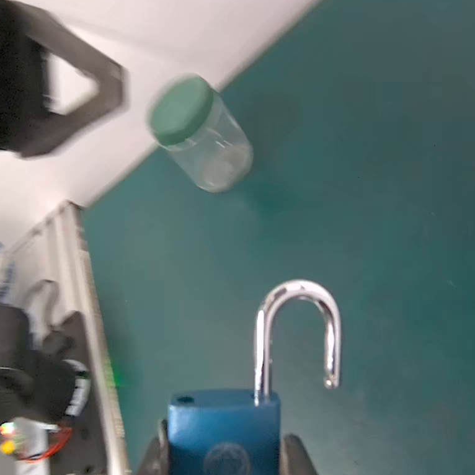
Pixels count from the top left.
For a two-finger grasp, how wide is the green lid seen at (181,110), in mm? Approximately 77 millimetres
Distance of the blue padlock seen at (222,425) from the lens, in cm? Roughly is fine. Approximately 9 centimetres
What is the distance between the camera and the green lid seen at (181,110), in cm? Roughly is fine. Approximately 45 centimetres
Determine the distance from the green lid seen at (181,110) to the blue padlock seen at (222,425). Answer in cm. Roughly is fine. Approximately 40 centimetres
